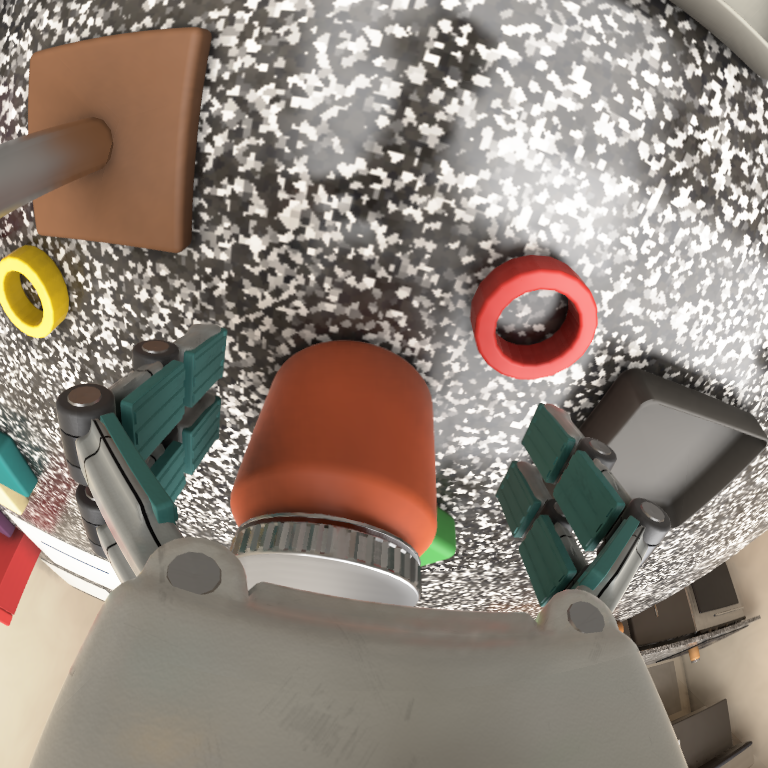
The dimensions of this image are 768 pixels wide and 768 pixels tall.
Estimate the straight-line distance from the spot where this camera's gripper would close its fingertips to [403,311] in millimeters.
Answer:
59

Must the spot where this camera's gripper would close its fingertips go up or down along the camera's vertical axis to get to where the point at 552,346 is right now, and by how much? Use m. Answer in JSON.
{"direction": "up", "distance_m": 0.032}

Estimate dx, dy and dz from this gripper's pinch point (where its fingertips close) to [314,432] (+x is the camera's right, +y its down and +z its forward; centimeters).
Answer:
(-2.2, 0.3, -0.7)

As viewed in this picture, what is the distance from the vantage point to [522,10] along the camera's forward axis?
8.9 cm

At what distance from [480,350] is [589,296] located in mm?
54

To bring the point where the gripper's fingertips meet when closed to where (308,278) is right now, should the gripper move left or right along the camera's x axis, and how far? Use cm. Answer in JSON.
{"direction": "left", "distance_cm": 3.1}

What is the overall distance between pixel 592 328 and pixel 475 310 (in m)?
0.055

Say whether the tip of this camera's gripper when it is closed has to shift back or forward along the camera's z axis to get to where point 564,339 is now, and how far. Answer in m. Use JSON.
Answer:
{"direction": "forward", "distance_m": 0.023}

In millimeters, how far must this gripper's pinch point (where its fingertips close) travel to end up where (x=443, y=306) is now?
65

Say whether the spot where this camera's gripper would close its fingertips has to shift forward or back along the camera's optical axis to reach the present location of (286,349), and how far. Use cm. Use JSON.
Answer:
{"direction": "forward", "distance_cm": 4.9}

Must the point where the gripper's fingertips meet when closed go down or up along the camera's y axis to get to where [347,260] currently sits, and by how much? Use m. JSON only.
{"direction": "up", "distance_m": 0.068}

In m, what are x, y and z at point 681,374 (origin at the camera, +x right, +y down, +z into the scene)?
(0.181, -0.006, 0.190)

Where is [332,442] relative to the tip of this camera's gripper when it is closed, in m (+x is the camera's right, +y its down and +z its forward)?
(-0.015, 0.007, -0.011)

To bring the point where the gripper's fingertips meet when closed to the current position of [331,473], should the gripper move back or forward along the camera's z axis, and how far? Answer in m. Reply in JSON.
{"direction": "back", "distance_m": 0.019}

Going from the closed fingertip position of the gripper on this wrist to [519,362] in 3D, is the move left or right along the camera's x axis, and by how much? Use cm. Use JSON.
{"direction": "right", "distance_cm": 6.6}

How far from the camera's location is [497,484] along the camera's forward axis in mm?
265

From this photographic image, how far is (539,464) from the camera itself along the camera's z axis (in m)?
0.134

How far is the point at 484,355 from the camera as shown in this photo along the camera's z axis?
17.1 centimetres

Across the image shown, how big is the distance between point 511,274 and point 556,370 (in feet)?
0.180

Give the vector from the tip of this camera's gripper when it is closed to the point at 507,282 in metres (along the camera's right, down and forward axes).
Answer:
(0.053, -0.055, -0.001)
